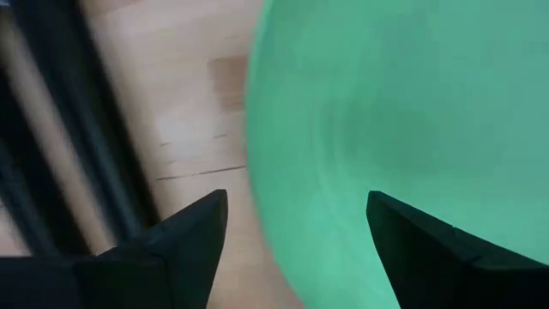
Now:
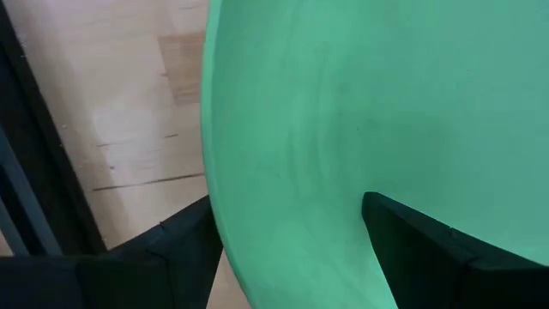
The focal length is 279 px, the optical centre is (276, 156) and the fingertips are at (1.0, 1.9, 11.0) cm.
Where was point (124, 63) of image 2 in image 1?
[184, 80]
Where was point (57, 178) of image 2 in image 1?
[131, 170]
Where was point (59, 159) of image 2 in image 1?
[132, 155]
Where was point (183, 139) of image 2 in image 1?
[228, 139]
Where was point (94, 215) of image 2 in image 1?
[157, 199]
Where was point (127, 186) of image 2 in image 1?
[183, 177]
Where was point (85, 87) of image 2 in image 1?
[153, 99]
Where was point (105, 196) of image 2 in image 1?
[166, 185]
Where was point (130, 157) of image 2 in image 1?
[187, 153]
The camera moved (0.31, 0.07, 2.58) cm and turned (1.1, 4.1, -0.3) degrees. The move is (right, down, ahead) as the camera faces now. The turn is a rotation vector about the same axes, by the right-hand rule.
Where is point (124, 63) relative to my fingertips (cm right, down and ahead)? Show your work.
In image 1: (184, 80)
Lens distortion: small
With the camera's turn undone = (184, 80) rotated by (-1.1, -4.1, 0.3) degrees = (162, 83)
Disparity in x = 162 − 124 = 38 px
Pixels from centre = 162 − 276 = -114 px
Depth = (focal length × move right − pixels from centre × move ahead) ÷ disparity = (279 × 0.31 − (-114) × 2.58) ÷ 38 = (86.49 − (-294.12)) ÷ 38 = 380.61 ÷ 38 = 10.0 cm
Right of the camera = (x − centre x) × depth ÷ focal length = (124 − 276) × 10.0 ÷ 279 = -5.4 cm
Down from the camera = (y − centre y) × depth ÷ focal length = (63 − 156) × 10.0 ÷ 279 = -3.3 cm
From the fingertips = (right, down, depth) − fingertips = (-5.4, -3.3, 10.0) − (1.0, 1.9, 11.0) = (-6.4, -5.2, -1.0) cm
Between the fingers? no
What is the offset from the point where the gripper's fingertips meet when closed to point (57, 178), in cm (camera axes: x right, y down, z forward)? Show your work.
In image 1: (131, 170)
Lens distortion: small
With the camera's turn undone = (131, 170) rotated by (-1.1, -4.1, 0.3) degrees = (104, 175)
Disparity in x = 104 − 57 = 47 px
Pixels from centre = 104 − 276 = -172 px
Depth = (focal length × move right − pixels from centre × move ahead) ÷ disparity = (279 × 0.31 − (-172) × 2.58) ÷ 47 = (86.49 − (-443.76)) ÷ 47 = 530.25 ÷ 47 = 11.3 cm
Right of the camera = (x − centre x) × depth ÷ focal length = (57 − 276) × 11.3 ÷ 279 = -8.9 cm
Down from the camera = (y − centre y) × depth ÷ focal length = (178 − 156) × 11.3 ÷ 279 = 0.9 cm
From the fingertips = (right, down, depth) − fingertips = (-8.9, 0.9, 11.3) − (1.0, 1.9, 11.0) = (-9.9, -1.0, 0.3) cm
Between the fingers? no
